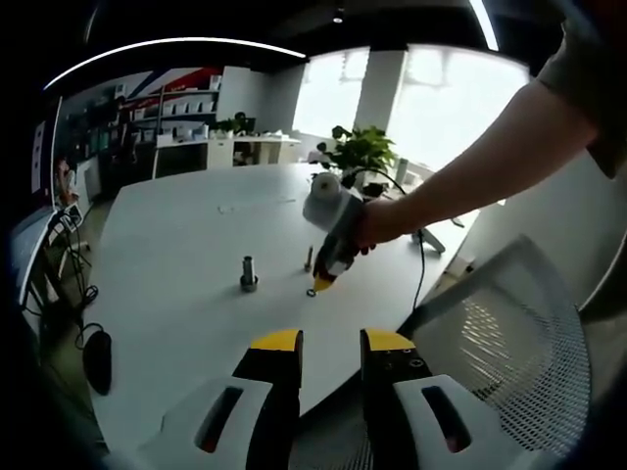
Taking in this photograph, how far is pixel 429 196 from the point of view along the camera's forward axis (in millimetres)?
232

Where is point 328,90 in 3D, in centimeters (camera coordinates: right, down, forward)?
(-0.2, -289.6, 330.3)

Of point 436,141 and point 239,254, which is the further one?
point 436,141

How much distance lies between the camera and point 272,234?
21.37 inches

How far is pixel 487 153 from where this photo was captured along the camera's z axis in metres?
0.170

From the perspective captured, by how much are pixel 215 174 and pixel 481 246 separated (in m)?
2.708

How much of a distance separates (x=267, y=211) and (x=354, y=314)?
44.5 cm

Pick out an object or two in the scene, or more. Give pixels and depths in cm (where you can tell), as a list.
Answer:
- washer [312, 292]: 38.9 cm
- mesh chair [508, 333]

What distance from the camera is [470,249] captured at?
7.003ft

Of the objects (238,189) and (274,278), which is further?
(238,189)

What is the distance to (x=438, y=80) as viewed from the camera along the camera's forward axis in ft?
5.982

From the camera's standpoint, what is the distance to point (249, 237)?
1.661 ft

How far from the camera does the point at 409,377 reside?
6.3cm

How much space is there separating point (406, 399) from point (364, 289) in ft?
1.257

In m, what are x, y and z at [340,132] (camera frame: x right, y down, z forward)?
(0.061, -0.554, 0.981)

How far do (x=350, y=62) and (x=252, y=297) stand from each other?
415.6 centimetres

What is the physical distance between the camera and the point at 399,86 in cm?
220.1

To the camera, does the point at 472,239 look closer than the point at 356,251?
No
